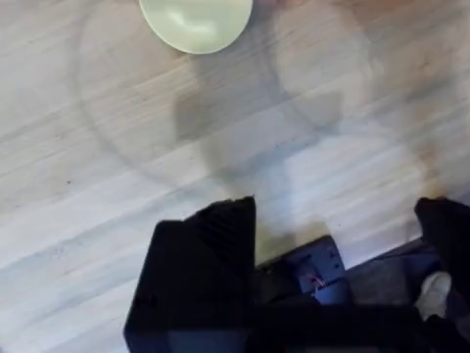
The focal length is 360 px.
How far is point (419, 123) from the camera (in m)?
0.46
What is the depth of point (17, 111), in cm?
38.2
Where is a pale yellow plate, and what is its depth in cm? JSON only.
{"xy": [198, 25], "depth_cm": 37.6}
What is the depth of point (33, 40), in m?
0.36
